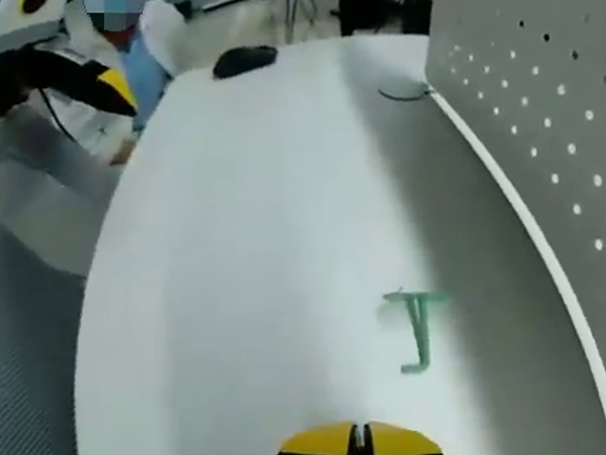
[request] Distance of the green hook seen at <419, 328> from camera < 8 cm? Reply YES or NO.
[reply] NO
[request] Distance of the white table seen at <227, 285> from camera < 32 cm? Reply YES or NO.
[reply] YES
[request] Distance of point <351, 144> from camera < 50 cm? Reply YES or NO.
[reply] YES
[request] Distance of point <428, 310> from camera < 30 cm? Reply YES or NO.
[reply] YES
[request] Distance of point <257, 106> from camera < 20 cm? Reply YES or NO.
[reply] NO
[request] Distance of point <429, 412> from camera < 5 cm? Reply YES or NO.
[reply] NO
